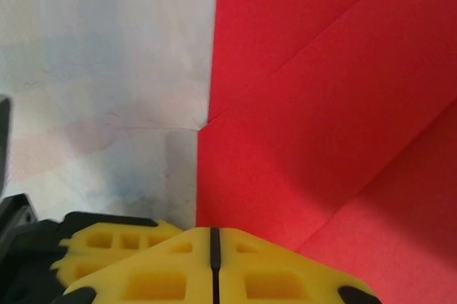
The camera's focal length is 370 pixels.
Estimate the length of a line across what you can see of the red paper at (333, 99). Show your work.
True size ≈ 3.5 cm
Endpoints: (295, 55), (387, 162)
Size in the image = √((387 − 295)² + (162 − 55)²) = 141 px
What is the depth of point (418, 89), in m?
0.078
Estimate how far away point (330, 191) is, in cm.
10.1
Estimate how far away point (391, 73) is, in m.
0.081
